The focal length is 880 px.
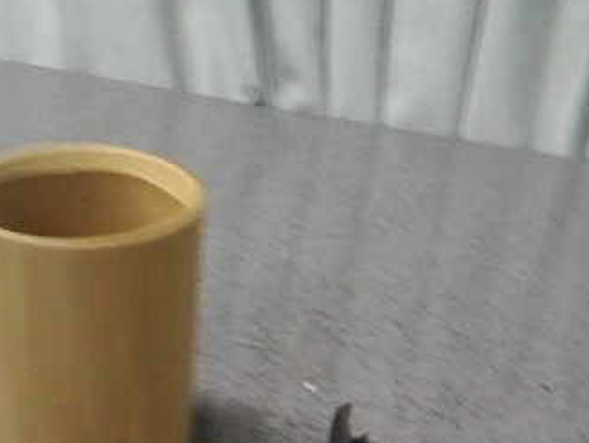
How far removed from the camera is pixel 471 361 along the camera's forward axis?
1.493ft

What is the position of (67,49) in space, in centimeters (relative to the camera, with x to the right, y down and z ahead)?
(-21.5, -16.2, 85.8)

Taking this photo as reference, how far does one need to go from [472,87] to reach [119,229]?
484 mm

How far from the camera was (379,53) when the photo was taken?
771mm

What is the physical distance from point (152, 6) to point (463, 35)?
0.280 m

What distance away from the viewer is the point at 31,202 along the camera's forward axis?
0.329 meters

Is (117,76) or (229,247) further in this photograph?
(117,76)

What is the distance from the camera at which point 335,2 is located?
76.2 centimetres

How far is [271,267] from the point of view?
533 millimetres

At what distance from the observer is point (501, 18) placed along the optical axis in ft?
2.392

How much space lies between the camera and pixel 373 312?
19.38 inches

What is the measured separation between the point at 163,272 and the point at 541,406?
0.226 metres

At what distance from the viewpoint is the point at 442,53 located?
753mm

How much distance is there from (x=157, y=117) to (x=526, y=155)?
312 mm

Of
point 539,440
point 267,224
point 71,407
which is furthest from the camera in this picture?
point 267,224

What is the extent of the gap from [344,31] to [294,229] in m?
0.253

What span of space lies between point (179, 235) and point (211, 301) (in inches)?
8.32

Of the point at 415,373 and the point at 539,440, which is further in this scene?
the point at 415,373

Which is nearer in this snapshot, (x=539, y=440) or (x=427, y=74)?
(x=539, y=440)

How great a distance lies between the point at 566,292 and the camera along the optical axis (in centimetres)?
53.1

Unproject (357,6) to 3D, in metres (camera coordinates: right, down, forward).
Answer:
(0.053, -0.180, 0.758)

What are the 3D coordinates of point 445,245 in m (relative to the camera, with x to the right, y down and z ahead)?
(0.099, 0.016, 0.579)

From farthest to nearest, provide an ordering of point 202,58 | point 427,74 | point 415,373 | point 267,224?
point 202,58 > point 427,74 > point 267,224 > point 415,373
